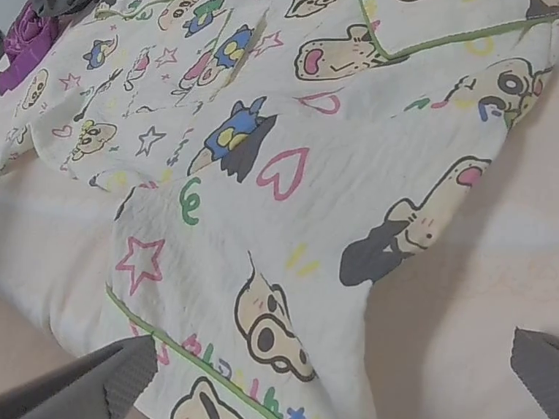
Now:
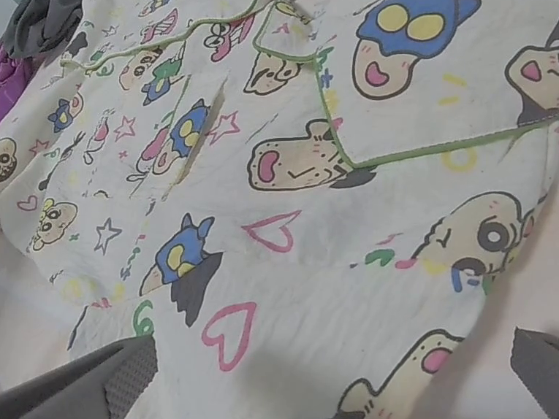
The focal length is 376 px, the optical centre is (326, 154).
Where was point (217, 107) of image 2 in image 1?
[260, 30]
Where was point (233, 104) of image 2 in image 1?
[276, 26]
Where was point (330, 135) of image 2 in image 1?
[368, 36]
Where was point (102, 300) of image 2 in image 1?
[149, 182]
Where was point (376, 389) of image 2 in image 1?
[418, 205]
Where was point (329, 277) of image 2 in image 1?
[373, 126]
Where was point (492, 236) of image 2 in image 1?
[510, 83]
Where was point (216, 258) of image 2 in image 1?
[271, 119]
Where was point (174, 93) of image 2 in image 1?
[216, 24]
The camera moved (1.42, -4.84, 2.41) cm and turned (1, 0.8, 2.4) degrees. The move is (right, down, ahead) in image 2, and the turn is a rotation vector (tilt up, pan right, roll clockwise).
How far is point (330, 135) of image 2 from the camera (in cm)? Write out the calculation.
In image 1: (368, 36)
Lens distortion: small
With the camera's turn undone = (368, 36) rotated by (-1, -0.8, -2.4) degrees = (358, 42)
Parallax in y = 42 - 135 = -93 px
Pixels from centre = 42 - 154 = -112 px
Depth = (focal length × move down - pixels from centre × move ahead) / parallax = (376 × (-4.84) - (-112) × 2.41) / (-93) = (-1819.84 - (-269.92)) / (-93) = -1549.92 / (-93) = 16.7 cm
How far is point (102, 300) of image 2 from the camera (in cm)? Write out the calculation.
In image 1: (149, 182)
Lens distortion: too large to triangulate
Depth by eye ≈ 16.0 cm
